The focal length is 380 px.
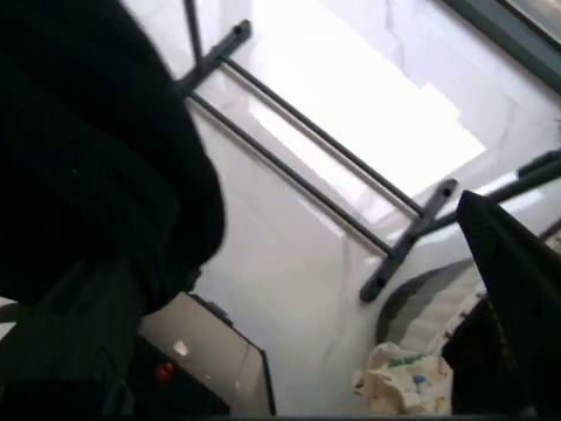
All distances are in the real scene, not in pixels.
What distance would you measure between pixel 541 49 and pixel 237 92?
0.90 meters

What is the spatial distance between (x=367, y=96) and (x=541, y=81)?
54.8 cm

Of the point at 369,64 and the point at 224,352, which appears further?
the point at 369,64

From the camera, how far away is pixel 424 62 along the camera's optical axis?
109.0 centimetres

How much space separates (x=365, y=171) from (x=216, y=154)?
0.40m

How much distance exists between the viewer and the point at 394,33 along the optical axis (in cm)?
109.9

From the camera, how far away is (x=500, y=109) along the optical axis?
1.08m

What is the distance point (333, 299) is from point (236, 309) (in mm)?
241

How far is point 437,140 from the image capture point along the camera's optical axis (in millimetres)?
1047

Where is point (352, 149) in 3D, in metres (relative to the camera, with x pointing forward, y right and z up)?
(1.023, 0.194, 0.166)

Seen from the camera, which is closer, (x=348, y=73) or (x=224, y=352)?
(x=224, y=352)

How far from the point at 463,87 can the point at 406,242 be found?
1.639 ft

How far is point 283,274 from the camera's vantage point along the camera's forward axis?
3.098ft

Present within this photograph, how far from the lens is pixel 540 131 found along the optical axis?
1.08 meters

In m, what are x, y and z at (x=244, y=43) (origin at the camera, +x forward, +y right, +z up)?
(1.056, -0.100, 0.466)

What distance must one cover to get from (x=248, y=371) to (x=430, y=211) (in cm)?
62.1

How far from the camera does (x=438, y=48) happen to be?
3.614 feet

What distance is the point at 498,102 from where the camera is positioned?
1086 mm

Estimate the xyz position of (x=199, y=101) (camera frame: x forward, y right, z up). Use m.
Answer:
(1.002, -0.215, 0.289)

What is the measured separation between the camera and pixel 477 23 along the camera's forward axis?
1127 mm
